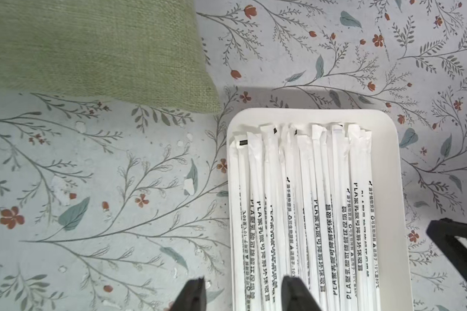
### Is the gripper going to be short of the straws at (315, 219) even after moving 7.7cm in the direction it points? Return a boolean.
True

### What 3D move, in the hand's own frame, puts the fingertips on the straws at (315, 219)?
The gripper should go 7cm right, 9cm down and 14cm forward.

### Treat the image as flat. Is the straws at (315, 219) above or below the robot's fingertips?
The straws at (315, 219) appears above the robot's fingertips in the image.

